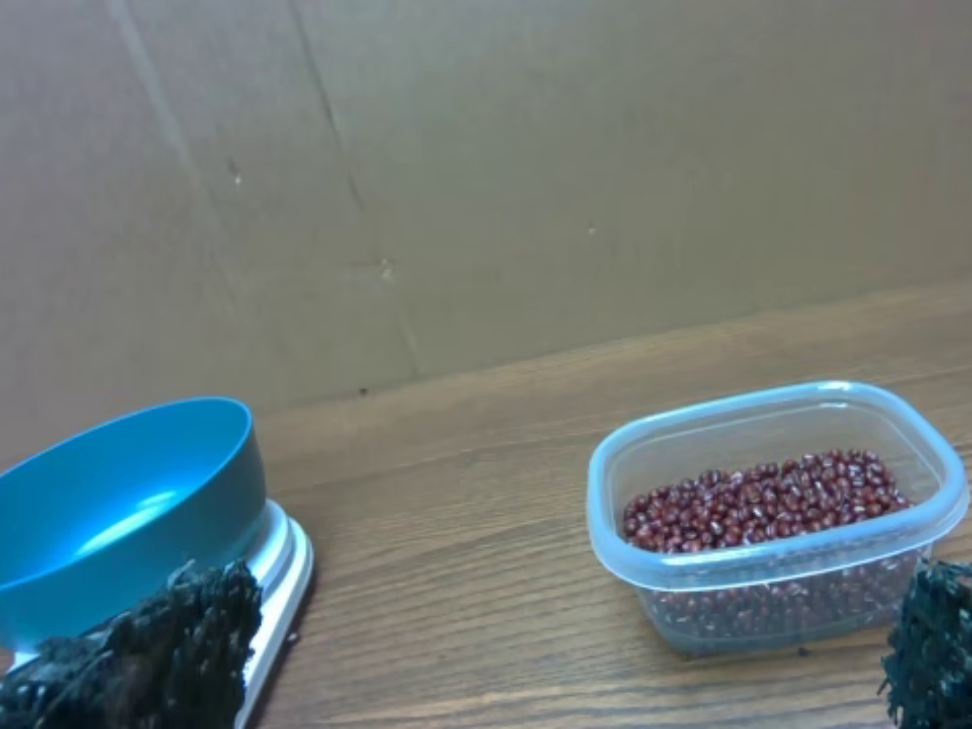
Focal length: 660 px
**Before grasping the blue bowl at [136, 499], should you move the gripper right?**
No

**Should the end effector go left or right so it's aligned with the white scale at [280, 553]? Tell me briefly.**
Left, as far as I can tell.

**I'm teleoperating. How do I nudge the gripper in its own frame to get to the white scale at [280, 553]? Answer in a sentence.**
It's 0.176 m to the left, 0.185 m down and 0.223 m forward.

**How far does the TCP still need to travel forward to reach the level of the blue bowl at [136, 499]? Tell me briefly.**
Close to 0.272 m.

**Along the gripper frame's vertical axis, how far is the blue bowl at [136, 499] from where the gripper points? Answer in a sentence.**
The up/down offset of the blue bowl at [136, 499] from the tool axis, in gripper coordinates, is 0.184 m down.

